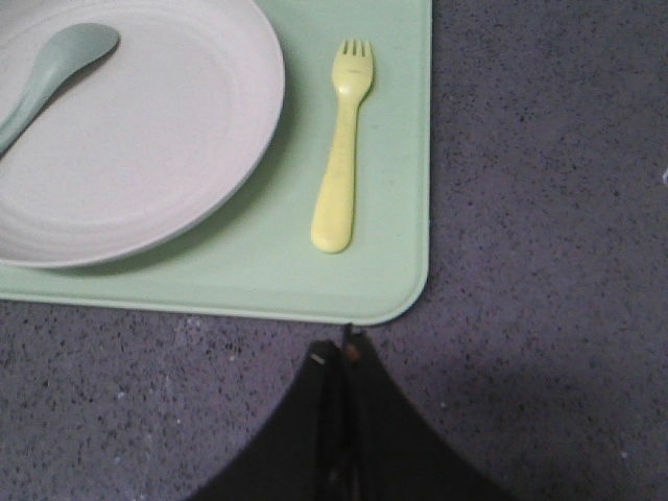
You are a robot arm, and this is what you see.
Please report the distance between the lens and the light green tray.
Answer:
~28.3 centimetres
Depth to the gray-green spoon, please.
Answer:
~33.3 centimetres
